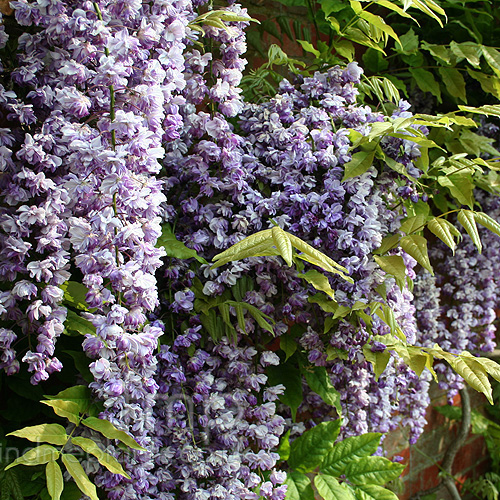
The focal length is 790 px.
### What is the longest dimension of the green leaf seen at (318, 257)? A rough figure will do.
around 0.08 metres

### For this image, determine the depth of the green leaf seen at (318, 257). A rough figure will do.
It's 0.78 metres away.

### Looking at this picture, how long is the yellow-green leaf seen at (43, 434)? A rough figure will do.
Estimated 0.06 metres.

